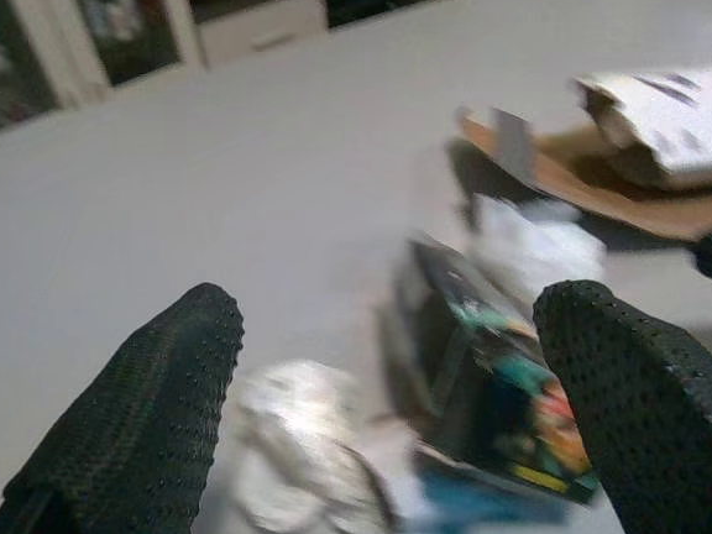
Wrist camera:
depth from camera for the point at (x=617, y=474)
Around 76 mm.
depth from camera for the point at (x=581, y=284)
Around 92 mm.
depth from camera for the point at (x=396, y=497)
Around 157 mm.
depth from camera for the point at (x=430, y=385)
Around 160 mm.
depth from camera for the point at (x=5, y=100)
Around 1009 mm.
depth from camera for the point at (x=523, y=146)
Around 236 mm.
